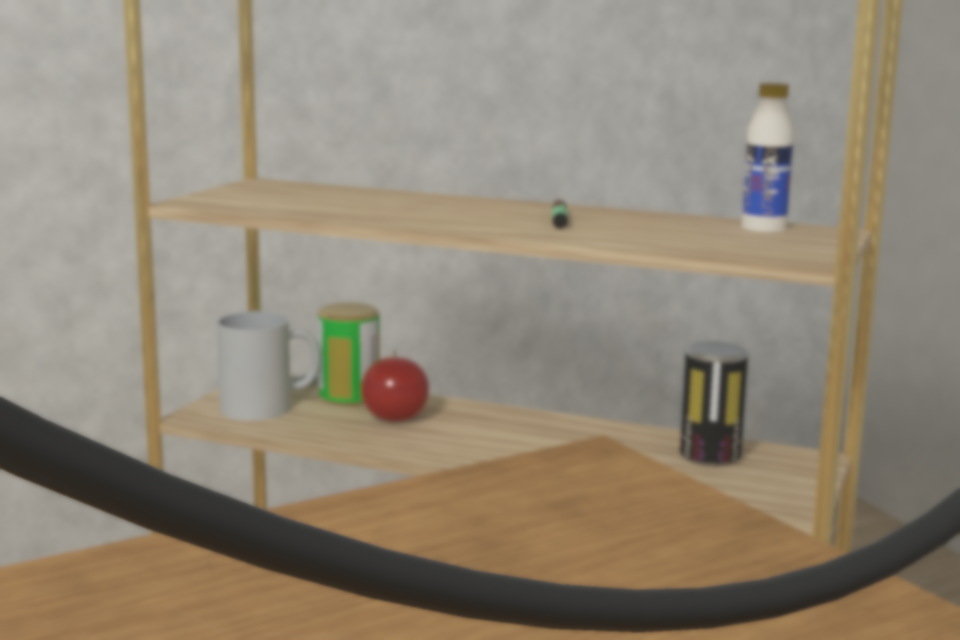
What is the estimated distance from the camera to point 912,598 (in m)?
0.737

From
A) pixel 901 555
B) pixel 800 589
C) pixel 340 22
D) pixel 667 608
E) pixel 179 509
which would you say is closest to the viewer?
pixel 179 509

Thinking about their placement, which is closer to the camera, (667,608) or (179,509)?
(179,509)

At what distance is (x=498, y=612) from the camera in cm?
28.2

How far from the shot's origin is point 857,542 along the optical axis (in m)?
3.046

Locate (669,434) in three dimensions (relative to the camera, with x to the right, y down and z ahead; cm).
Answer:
(21.4, 12.9, 150.2)

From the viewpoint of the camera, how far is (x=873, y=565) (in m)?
0.361

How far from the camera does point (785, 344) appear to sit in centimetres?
326.3

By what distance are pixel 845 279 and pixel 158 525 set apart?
3.351 ft

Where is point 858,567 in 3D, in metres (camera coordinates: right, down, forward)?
(0.102, 0.067, 0.358)

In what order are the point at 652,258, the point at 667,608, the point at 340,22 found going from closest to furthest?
the point at 667,608
the point at 652,258
the point at 340,22

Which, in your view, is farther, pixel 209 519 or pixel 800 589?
pixel 800 589

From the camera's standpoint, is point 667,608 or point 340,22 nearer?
point 667,608

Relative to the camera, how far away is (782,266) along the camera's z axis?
120.9 centimetres

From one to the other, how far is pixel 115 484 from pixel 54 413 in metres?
2.505

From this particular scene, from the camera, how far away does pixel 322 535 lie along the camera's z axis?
0.834 ft

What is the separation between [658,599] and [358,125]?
8.028 feet

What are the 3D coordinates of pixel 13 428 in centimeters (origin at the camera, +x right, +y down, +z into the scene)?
(-7.4, 1.7, 21.2)

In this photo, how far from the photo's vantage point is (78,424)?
2.626 m

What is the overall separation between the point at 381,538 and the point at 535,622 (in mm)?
522

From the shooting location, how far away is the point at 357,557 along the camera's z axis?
25.8 cm

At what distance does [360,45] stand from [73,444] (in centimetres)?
251.3

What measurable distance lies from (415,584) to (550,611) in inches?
1.52
